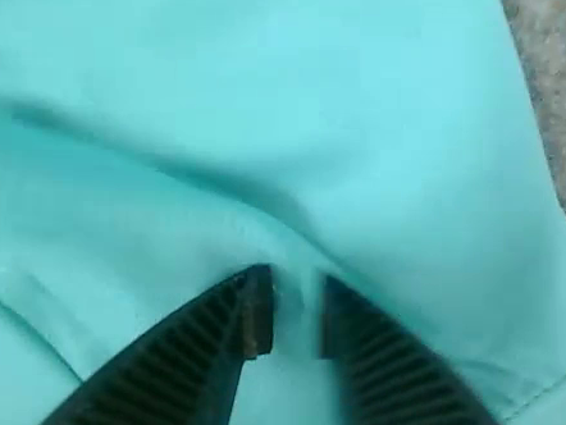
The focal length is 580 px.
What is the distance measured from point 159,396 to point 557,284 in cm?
9.6

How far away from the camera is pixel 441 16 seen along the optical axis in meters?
0.115

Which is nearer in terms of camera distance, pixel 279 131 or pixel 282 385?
pixel 279 131

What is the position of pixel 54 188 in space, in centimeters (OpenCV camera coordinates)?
(-4.9, -0.5, 12.6)

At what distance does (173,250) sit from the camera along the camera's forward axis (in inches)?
5.12

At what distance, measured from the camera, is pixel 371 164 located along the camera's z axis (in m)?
0.125

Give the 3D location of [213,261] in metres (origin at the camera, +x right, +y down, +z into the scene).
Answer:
(-0.016, 0.011, 0.131)

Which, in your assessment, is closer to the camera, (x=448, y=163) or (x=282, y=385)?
(x=448, y=163)

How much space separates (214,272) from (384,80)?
0.186 ft

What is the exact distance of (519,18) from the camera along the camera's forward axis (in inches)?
5.10

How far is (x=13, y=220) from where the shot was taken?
0.127 metres

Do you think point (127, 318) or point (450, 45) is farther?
point (127, 318)

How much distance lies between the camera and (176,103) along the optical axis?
0.399 ft

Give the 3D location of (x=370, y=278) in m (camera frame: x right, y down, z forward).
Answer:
(0.020, 0.015, 0.134)

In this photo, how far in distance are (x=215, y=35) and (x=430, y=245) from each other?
6.6 cm

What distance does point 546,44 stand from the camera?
0.132 metres

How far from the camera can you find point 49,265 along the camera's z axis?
132 millimetres

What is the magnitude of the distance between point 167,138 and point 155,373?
0.050 meters

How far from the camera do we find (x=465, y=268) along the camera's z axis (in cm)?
13.2

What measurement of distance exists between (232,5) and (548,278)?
0.095m
